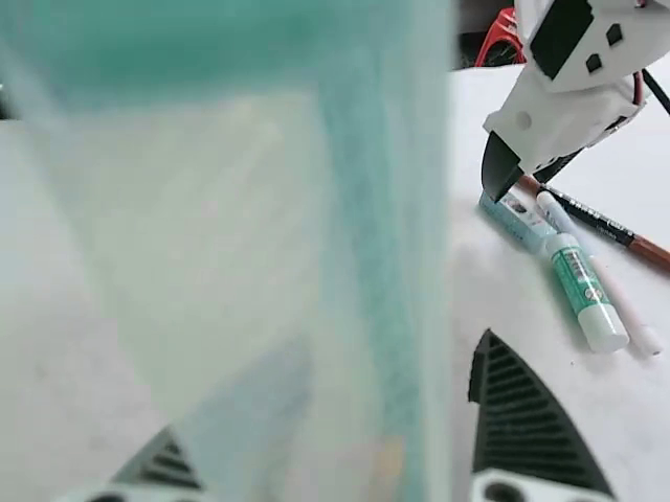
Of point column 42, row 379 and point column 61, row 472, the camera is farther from point column 42, row 379.
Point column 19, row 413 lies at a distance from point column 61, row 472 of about 4 centimeters.
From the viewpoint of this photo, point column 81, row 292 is 25 centimeters away.
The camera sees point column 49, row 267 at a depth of 26 centimeters.
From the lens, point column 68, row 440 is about 19 centimeters away.
